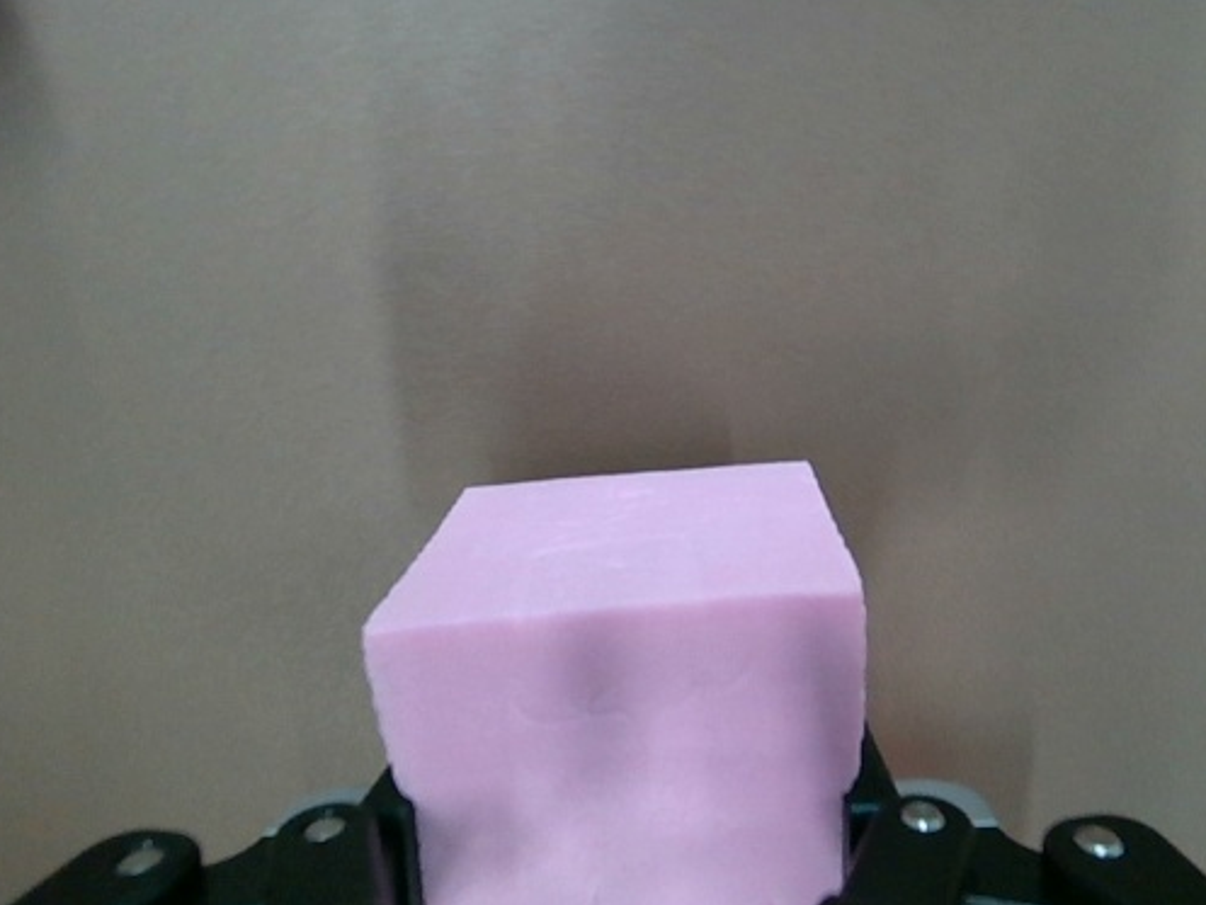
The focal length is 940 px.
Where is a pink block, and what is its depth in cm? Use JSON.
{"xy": [615, 661], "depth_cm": 11.2}
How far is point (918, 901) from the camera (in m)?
0.09
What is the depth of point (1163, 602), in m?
0.19
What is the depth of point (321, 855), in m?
0.11
